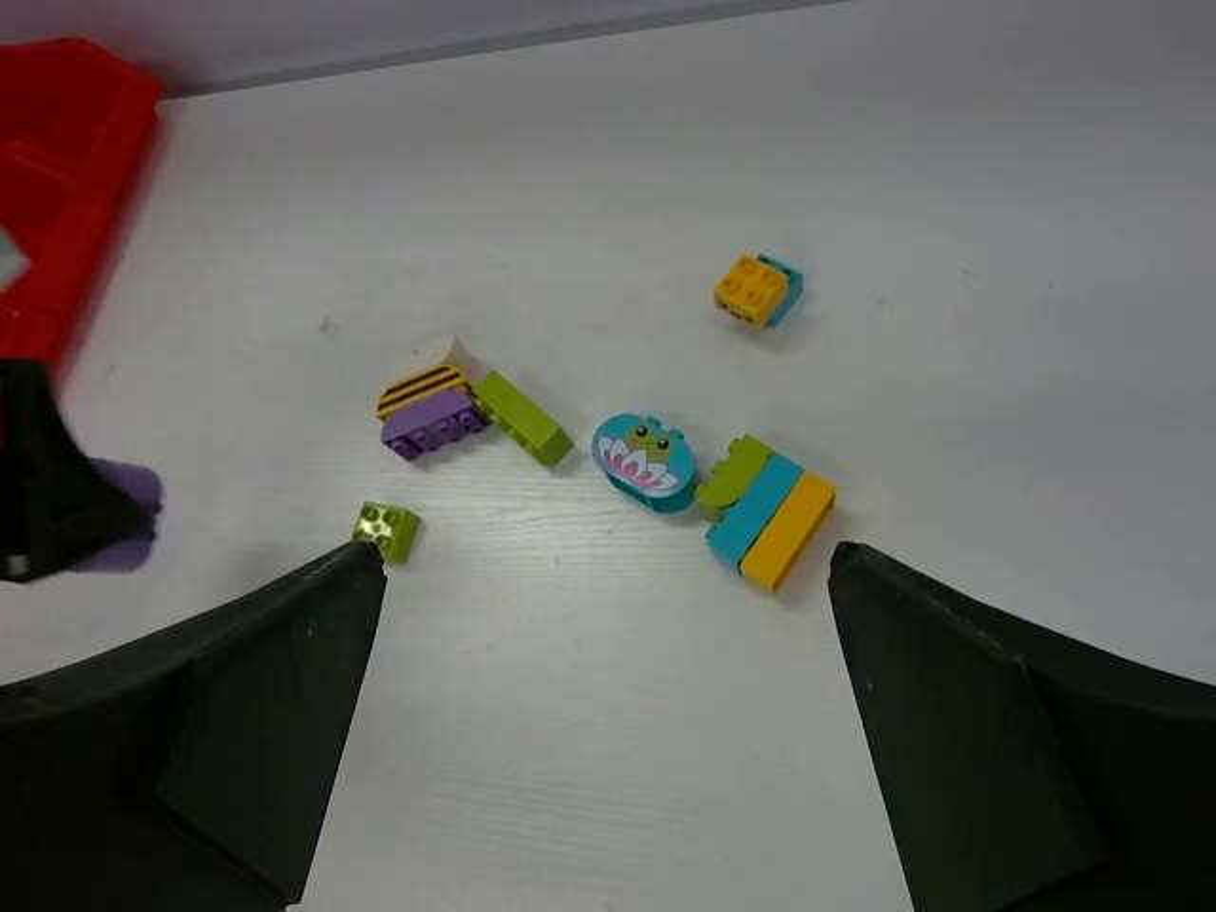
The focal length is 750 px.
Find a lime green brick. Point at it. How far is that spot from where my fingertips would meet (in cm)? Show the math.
Where the fingertips would meet: pixel (601, 558), depth ≈ 14.9 cm
Lime green brick: pixel (390, 527), depth ≈ 45.7 cm
Ahead = object depth - fingertip depth = 45.7 - 14.9 = 30.8 cm
Right of the fingertips ≈ -12.9 cm
Down from the fingertips ≈ 2.4 cm
Straight-line distance = sqrt(ahead^2 + right^2 + down^2) = sqrt(30.8^2 + (-12.9)^2 + 2.4^2) = 33.5 cm
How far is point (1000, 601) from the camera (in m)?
0.379
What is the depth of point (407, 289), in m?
0.544
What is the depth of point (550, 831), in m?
0.390
